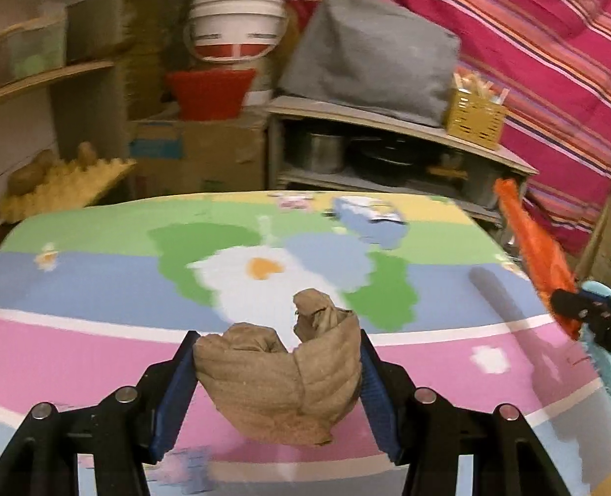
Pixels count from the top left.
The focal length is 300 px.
(1) Quick check: how far is the point at (130, 154) from the point at (223, 158), in centimeters? Just the number.
Solution: 26.4
(2) I want the depth gap: how far behind the point at (464, 467) is the point at (223, 158), in centimeters? Just the number.
Solution: 50.5
(3) I need to know which is nearer the camera, the point at (259, 235) or the point at (130, 154).
Solution: point at (259, 235)
(4) Hey, which is nearer the camera, the point at (350, 380) or the point at (45, 111)?
Solution: point at (350, 380)
(5) If you stretched a string from the point at (259, 235) straight to the point at (464, 467), how long would it be, in centimeters? Just the number.
Solution: 30.6
(6) Tell me how far into the scene the point at (116, 137) sits, measured from the camera. Measure in centimeters. Just the number.
Solution: 61.6
